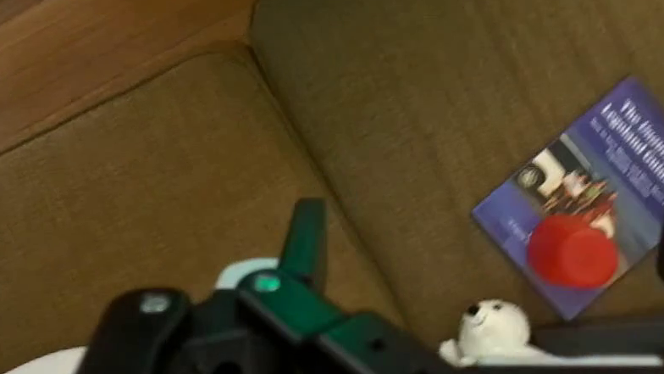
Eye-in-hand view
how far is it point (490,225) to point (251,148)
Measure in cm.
Looks like 27.3 centimeters.
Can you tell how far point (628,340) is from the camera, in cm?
62.8 centimeters.
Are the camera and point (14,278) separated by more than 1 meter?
no
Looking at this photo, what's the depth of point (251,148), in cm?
Maybe 69.1 centimeters.
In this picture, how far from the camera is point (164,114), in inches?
I'd say 27.6 inches.
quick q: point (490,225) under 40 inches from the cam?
yes
